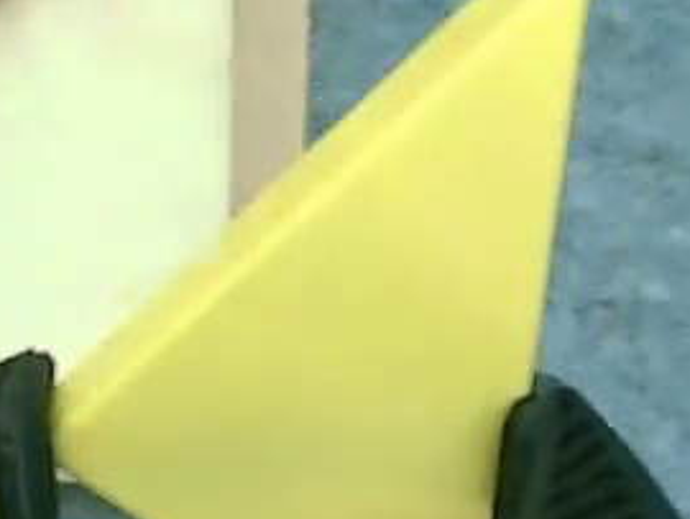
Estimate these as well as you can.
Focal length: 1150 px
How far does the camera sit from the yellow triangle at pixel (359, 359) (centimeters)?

11.1 cm

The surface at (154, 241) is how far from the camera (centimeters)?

15.4 cm

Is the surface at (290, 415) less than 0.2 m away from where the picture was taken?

Yes

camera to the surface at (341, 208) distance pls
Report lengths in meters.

0.104 m

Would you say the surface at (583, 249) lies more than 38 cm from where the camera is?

No

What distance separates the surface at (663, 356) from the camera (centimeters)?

16.2 cm

